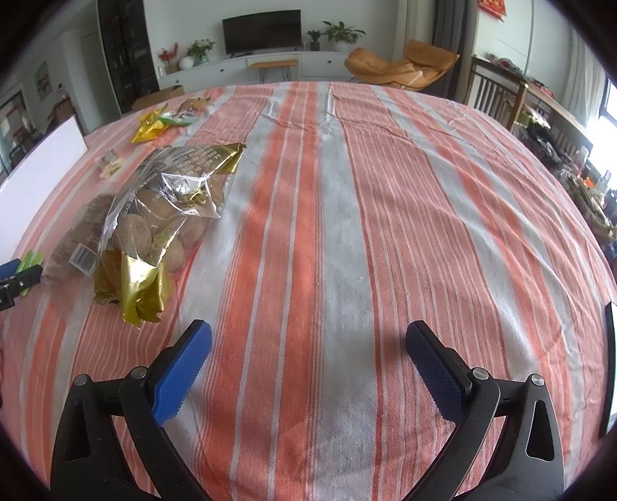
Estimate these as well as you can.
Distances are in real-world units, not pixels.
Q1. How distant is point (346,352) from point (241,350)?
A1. about 2.0 inches

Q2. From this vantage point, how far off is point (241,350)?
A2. about 4.1 inches

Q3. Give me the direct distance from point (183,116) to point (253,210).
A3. about 10.9 inches

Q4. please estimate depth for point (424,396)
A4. about 3.4 inches

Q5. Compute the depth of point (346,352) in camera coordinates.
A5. about 4.0 inches

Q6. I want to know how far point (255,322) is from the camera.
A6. about 4.4 inches

